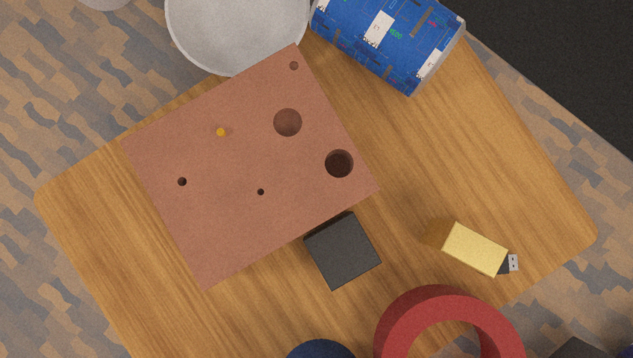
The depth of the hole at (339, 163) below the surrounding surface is 3 cm.
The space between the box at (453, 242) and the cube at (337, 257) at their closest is 4 cm.
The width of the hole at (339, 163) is 2 cm.
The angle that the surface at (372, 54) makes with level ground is 63°.
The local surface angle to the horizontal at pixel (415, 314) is 0°.
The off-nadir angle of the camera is 3°.
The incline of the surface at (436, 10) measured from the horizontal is 31°.
